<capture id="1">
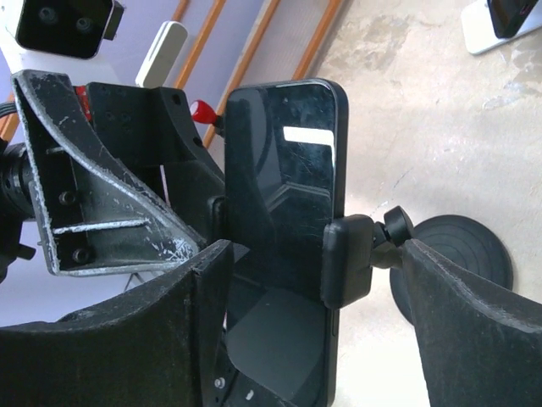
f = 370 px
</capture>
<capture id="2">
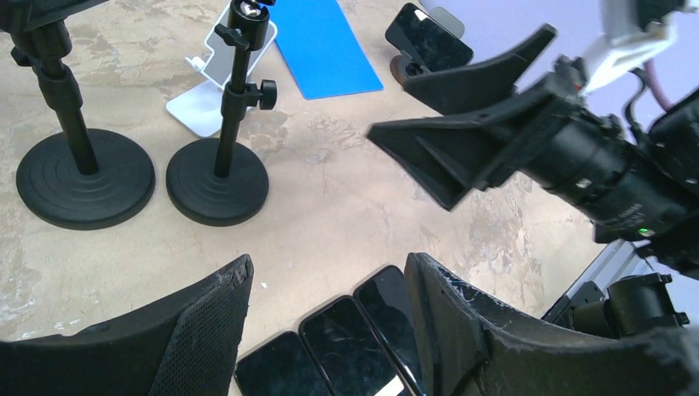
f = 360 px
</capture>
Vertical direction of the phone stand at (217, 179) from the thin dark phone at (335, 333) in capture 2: up
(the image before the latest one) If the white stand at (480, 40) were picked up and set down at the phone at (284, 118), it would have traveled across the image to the left.
